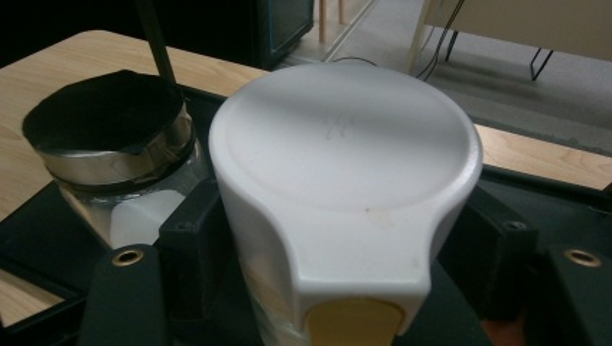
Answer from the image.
Which is nearer in depth, the surface at (117,172) or the surface at (549,313)?
surface at (549,313)
Estimate the camera's range to the broad white plastic pour lid @ (344,166). I need it in cm. Digits only.
5.2
I'd like to know the distance between the surface at (435,108) and the broad white plastic pour lid @ (344,166). I need it in cm. Digits only.
2.6
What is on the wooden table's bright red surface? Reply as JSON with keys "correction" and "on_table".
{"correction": "The table surface is light wood-coloured, not bright red", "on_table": "a dark tray with containers"}
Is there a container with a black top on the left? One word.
Yes
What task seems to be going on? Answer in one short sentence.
A gripper seems to be grasping or reaching around a white-topped container on a table.
